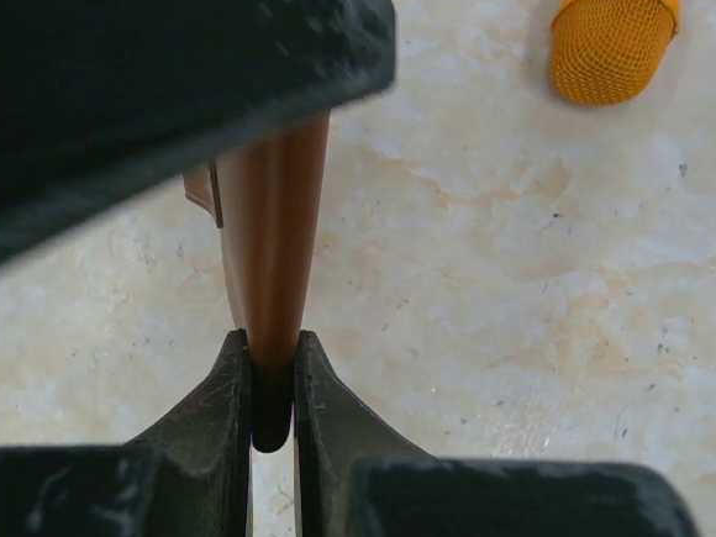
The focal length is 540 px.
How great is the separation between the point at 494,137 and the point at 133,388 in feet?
0.709

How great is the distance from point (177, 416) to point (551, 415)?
20.5 cm

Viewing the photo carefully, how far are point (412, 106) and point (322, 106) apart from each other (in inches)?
8.46

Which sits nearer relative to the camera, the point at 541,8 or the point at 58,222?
the point at 58,222

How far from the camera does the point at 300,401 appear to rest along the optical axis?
0.315 ft

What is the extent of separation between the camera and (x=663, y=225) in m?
0.261

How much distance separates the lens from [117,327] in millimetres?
258

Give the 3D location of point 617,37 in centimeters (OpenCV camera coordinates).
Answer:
(10.4, -9.4, 23.0)

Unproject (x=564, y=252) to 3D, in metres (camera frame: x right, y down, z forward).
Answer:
(0.094, -0.007, 0.260)

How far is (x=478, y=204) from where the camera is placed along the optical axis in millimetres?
264

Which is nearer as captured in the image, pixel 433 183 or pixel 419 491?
pixel 419 491

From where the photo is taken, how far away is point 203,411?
0.088 m

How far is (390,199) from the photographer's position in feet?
0.870

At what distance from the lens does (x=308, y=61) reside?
0.207 ft

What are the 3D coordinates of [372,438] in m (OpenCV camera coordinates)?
(0.002, 0.025, 0.079)

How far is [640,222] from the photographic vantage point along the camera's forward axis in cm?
26.1

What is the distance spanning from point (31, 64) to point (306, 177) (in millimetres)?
78

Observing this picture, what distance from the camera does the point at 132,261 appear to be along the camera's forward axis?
26.3cm

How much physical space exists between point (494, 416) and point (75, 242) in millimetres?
225

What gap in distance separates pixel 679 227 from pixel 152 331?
0.253m

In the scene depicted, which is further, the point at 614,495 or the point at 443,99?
the point at 443,99
